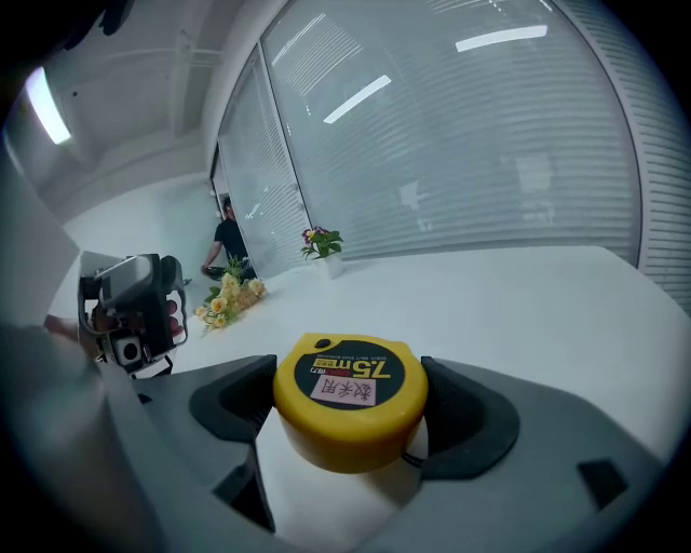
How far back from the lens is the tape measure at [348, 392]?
Approximately 7.1 centimetres.

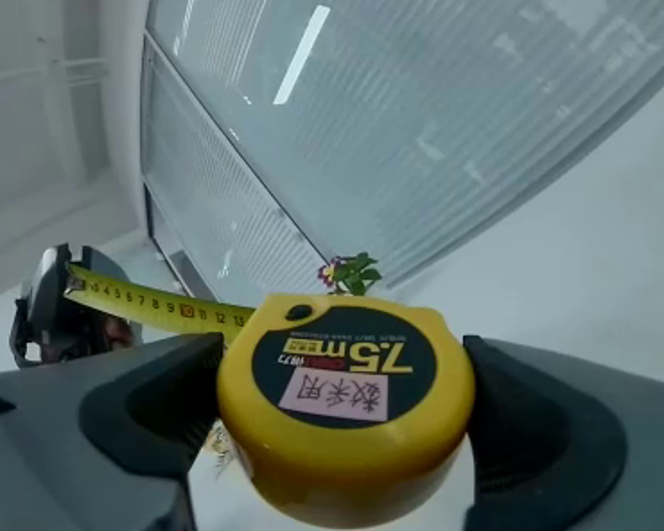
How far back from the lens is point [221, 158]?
Approximately 90.6 centimetres.

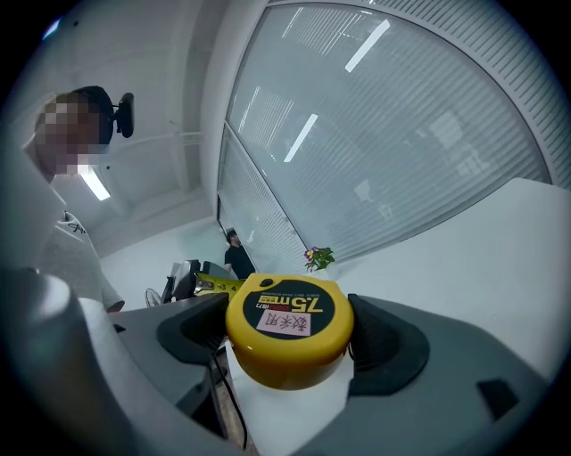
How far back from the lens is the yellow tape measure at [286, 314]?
Approximately 7.7 centimetres.

